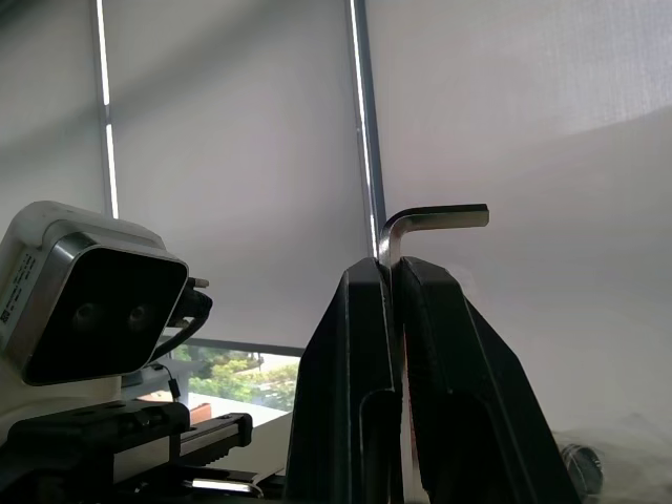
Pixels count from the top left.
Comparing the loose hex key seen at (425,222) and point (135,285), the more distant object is point (135,285).
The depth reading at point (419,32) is 670mm.
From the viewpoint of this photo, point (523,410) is 60mm away.
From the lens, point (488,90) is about 607mm away.
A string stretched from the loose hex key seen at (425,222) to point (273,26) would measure 881mm.
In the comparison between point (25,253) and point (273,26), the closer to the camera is point (25,253).
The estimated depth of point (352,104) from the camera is 766mm.
